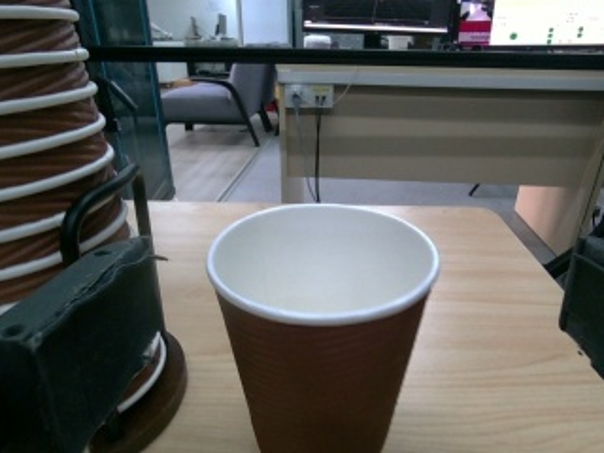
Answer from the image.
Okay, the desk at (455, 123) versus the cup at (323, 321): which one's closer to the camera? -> the cup
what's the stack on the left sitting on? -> a round dark brown base
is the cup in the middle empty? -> yes, it looks empty inside.
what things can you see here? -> paper cups, a wooden table, an armchair, a desk, monitors, a power outlet and cables
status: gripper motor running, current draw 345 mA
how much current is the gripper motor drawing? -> 345 mA
